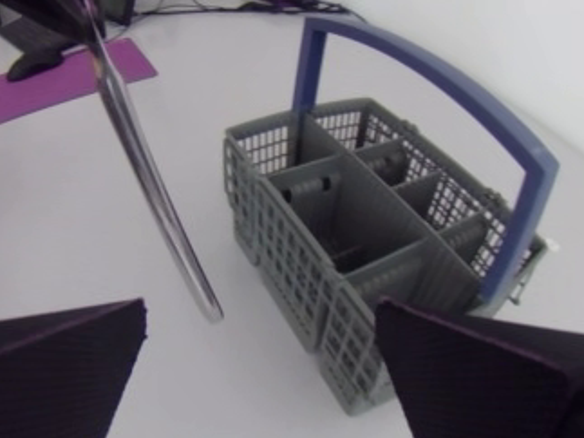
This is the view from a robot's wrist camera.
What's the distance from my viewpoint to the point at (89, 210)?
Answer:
409 millimetres
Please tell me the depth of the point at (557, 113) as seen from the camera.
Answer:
604 millimetres
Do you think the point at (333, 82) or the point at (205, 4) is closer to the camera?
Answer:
the point at (333, 82)
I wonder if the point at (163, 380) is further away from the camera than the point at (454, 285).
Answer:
yep
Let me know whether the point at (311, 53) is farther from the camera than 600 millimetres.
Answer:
nope
